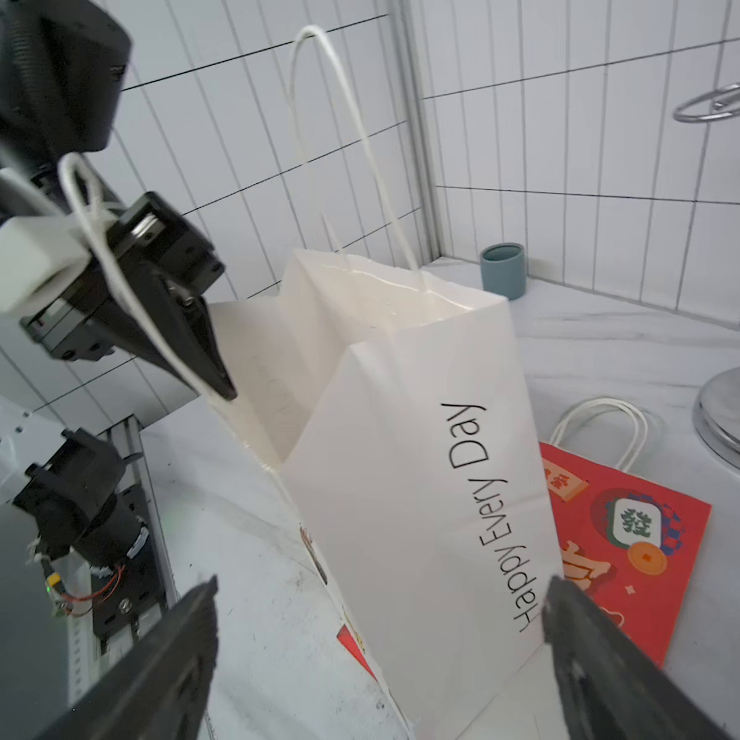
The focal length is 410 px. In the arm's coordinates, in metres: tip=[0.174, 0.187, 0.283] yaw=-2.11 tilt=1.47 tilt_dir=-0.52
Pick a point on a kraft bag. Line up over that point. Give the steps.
Kraft bag: at (380, 409)
Going straight down, the gripper lands: below the picture
Offset right in the picture ≈ -0.003 m
Offset up in the picture ≈ 0.088 m
Picture right, in the arm's axes = (cos(yaw), sin(yaw)) = (cos(-2.11), sin(-2.11)) = (-0.513, -0.858)
Picture up, in the arm's axes = (-sin(yaw), cos(yaw)) = (0.858, -0.513)
Move = offset right × picture right + offset up × picture up = -0.003 × (-0.513, -0.858) + 0.088 × (0.858, -0.513) = (0.077, -0.043) m
Target = tip + move = (0.174, 0.187) + (0.077, -0.043) = (0.251, 0.144) m
Length of the move = √(0.077² + (-0.043)²) = 0.088 m
Already lined up (within 0.02 m)? 0.088 ≥ 0.02, so no
